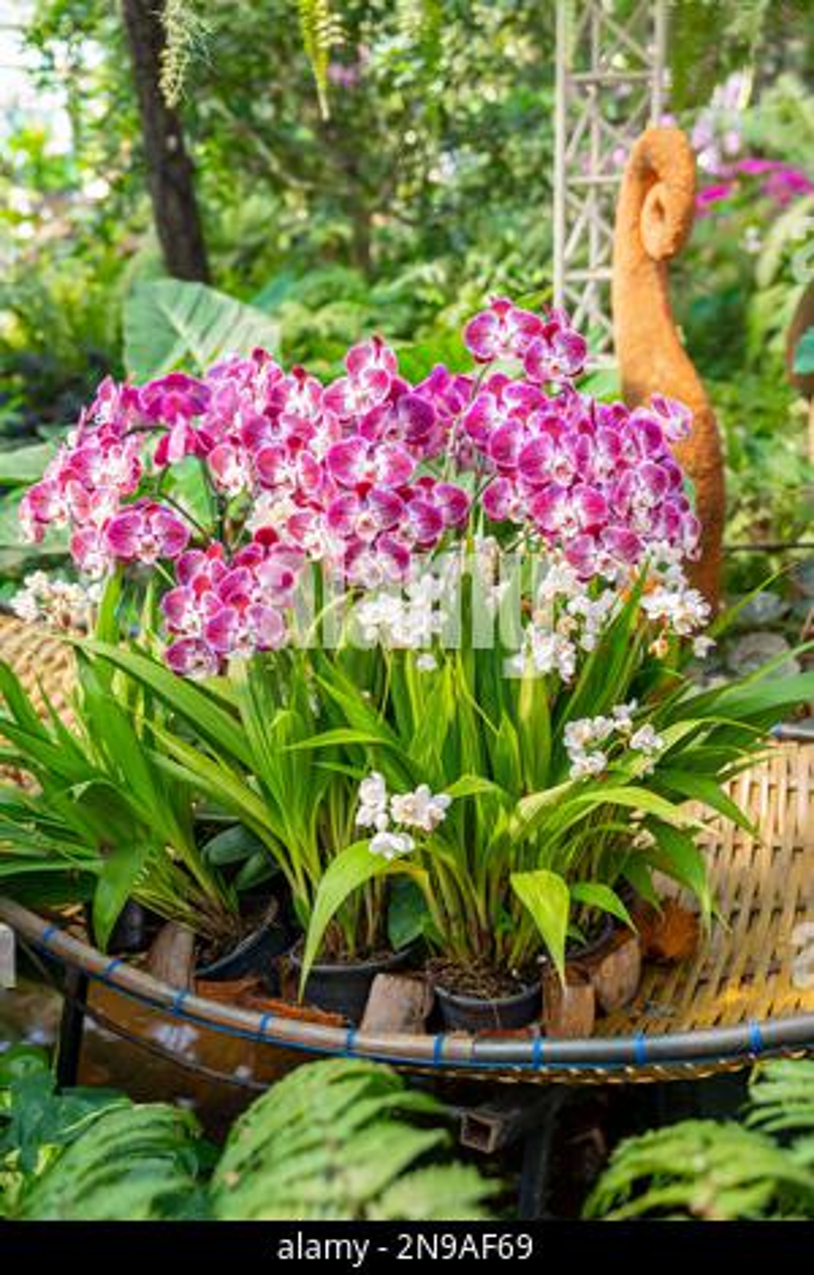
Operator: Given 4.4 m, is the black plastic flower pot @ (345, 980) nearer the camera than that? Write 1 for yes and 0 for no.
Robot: 1
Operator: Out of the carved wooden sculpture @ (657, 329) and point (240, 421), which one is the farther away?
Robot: the carved wooden sculpture @ (657, 329)
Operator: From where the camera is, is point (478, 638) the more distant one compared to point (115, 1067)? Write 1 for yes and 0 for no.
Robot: 0
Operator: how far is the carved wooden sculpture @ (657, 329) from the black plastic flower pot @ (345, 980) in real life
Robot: about 1.3 m
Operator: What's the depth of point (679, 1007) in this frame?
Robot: about 2.6 m
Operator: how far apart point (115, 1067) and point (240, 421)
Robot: about 1.1 m
